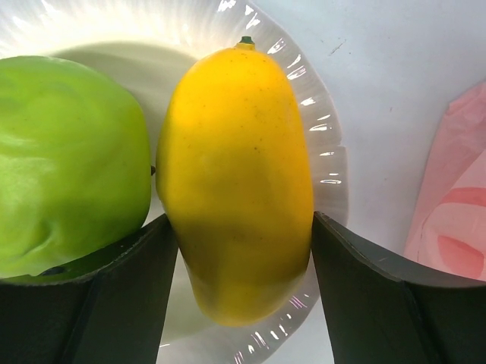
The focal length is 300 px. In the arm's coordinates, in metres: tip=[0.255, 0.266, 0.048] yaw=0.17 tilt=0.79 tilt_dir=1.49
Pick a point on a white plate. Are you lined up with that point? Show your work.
White plate: at (323, 136)
Spot straight below the gripper: (242, 214)
Error right in the picture ~ 0.059 m
Error up in the picture ~ 0.038 m
Picture right, in the arm's axes = (cos(yaw), sin(yaw)) = (cos(0.17), sin(0.17)) = (0.986, 0.169)
Picture up, in the arm's axes = (-sin(yaw), cos(yaw)) = (-0.169, 0.986)
Move = error right * picture right + error up * picture up = 0.059 * (0.986, 0.169) + 0.038 * (-0.169, 0.986) = (0.052, 0.047) m
Target = tip + move = (0.255, 0.266) + (0.052, 0.047) = (0.307, 0.313) m
Distance to move = sqrt(0.052**2 + 0.047**2) = 0.070 m
Lined up (within 0.02 m)? 0.070 >= 0.02, so no
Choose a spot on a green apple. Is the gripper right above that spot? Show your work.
Green apple: at (69, 159)
Spot straight below the gripper: (242, 214)
Error right in the picture ~ -0.062 m
Error up in the picture ~ 0.031 m
Picture right, in the arm's axes = (cos(yaw), sin(yaw)) = (cos(0.17), sin(0.17)) = (0.986, 0.169)
Picture up, in the arm's axes = (-sin(yaw), cos(yaw)) = (-0.169, 0.986)
Move = error right * picture right + error up * picture up = -0.062 * (0.986, 0.169) + 0.031 * (-0.169, 0.986) = (-0.066, 0.020) m
Target = tip + move = (0.255, 0.266) + (-0.066, 0.020) = (0.189, 0.286) m
Distance to move = sqrt((-0.066)**2 + 0.020**2) = 0.069 m
Lined up (within 0.02 m)? 0.069 >= 0.02, so no
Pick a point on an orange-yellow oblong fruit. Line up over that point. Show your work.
Orange-yellow oblong fruit: at (236, 167)
Spot straight below the gripper: (242, 214)
Error right in the picture ~ -0.011 m
Error up in the picture ~ 0.026 m
Picture right, in the arm's axes = (cos(yaw), sin(yaw)) = (cos(0.17), sin(0.17)) = (0.986, 0.169)
Picture up, in the arm's axes = (-sin(yaw), cos(yaw)) = (-0.169, 0.986)
Move = error right * picture right + error up * picture up = -0.011 * (0.986, 0.169) + 0.026 * (-0.169, 0.986) = (-0.015, 0.024) m
Target = tip + move = (0.255, 0.266) + (-0.015, 0.024) = (0.240, 0.290) m
Distance to move = sqrt((-0.015)**2 + 0.024**2) = 0.028 m
Lined up before the move (within 0.02 m)? 0.028 >= 0.02, so no
